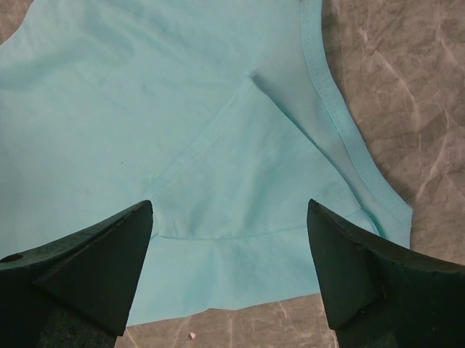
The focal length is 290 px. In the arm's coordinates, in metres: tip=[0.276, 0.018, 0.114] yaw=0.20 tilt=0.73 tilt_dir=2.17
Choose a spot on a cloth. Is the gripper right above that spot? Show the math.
Cloth: pixel (200, 108)
Spot straight below the gripper: (273, 169)
Error right in the picture ≈ -0.067 m
Error up in the picture ≈ 0.052 m
Picture right, in the arm's axes = (cos(yaw), sin(yaw)) = (cos(0.20), sin(0.20)) = (0.980, 0.199)
Picture up, in the arm's axes = (-sin(yaw), cos(yaw)) = (-0.199, 0.980)
Move = error right * picture right + error up * picture up = -0.067 * (0.980, 0.199) + 0.052 * (-0.199, 0.980) = (-0.076, 0.038) m
Target = tip + move = (0.276, 0.018) + (-0.076, 0.038) = (0.200, 0.056) m
Distance to move = sqrt((-0.076)^2 + 0.038^2) = 0.085 m
Lined up (within 0.02 m)? 0.085 >= 0.02, so no
